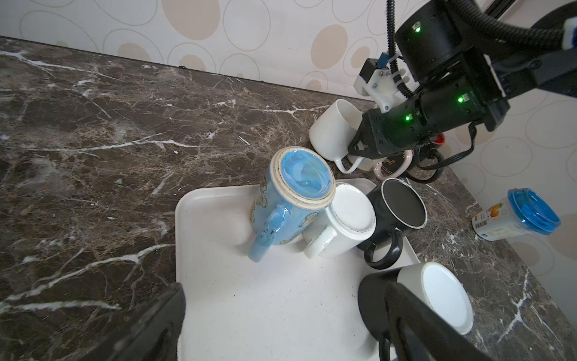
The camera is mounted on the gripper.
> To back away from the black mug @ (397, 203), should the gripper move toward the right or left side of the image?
left
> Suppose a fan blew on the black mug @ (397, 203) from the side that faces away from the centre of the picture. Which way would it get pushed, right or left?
left
